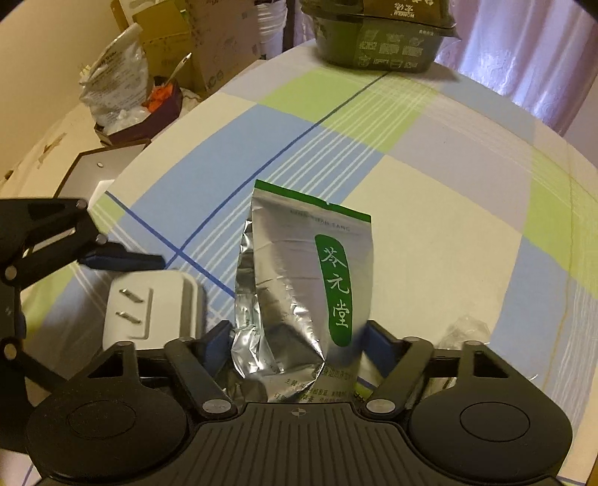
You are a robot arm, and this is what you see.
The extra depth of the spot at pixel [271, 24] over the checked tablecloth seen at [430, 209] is 27.1 inches.
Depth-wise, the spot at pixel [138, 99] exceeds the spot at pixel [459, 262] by 19.4 inches.
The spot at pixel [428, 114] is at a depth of 10.1 inches.
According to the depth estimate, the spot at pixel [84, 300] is 6.9 inches from the camera.
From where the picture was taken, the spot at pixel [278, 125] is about 9.8 inches away.
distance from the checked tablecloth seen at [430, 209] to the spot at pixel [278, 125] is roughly 6.3 inches
